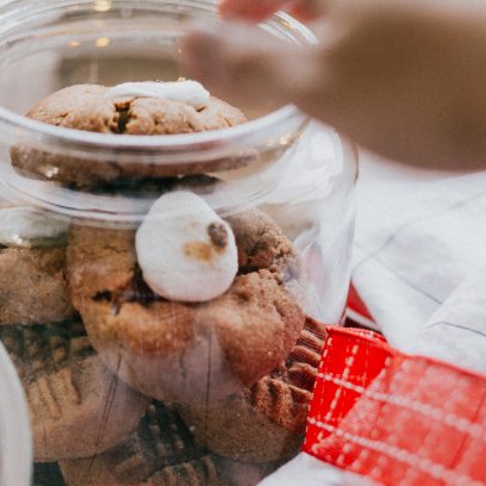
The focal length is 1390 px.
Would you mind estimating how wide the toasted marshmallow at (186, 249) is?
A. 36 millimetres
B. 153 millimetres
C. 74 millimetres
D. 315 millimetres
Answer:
A
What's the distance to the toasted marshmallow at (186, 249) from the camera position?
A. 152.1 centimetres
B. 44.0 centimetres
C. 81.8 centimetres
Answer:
B
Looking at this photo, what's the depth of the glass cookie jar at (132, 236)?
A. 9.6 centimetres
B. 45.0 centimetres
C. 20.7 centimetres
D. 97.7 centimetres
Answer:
B
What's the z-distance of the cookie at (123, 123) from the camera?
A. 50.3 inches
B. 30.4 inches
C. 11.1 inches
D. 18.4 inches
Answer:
D
